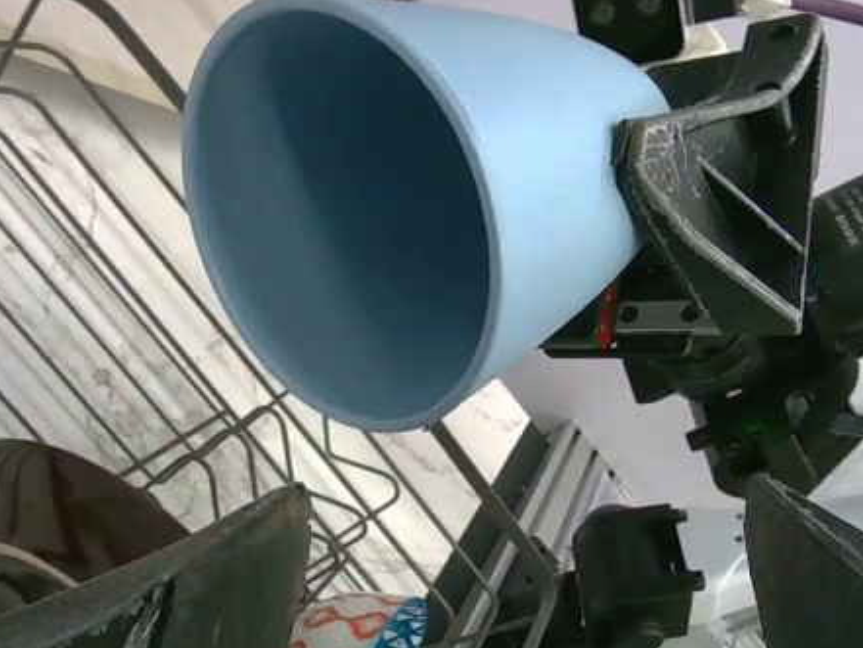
(1) Along the gripper's pointing direction, how far is the fingertip plane from the light-blue cup at (408, 208)? Answer in meters.
Solution: Approximately 0.070 m
(2) distance left right from fingers to the light-blue cup at (408, 208)? Answer in meters.
Solution: Left by 0.028 m
(3) How far are the pincers' tips from the dish rack at (63, 325)? Answer in meters.
Solution: Approximately 0.361 m
